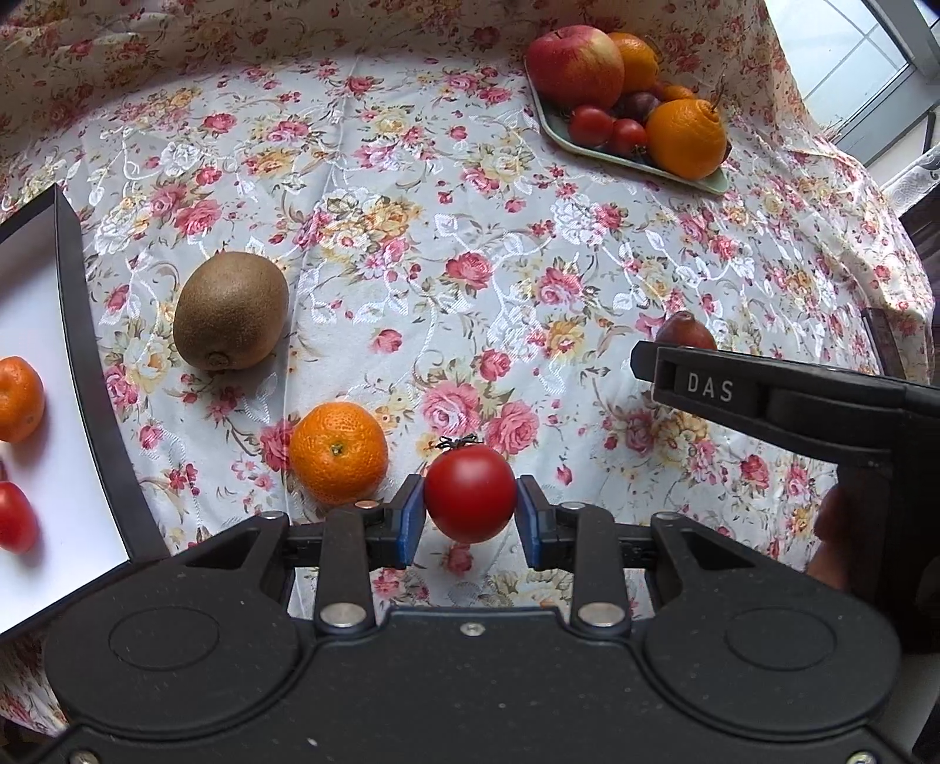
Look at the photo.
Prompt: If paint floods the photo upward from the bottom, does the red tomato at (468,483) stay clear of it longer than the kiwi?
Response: no

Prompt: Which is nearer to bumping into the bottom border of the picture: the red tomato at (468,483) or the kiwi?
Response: the red tomato

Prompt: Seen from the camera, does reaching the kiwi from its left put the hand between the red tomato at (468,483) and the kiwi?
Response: no

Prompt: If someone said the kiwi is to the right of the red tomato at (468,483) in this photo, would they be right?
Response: no

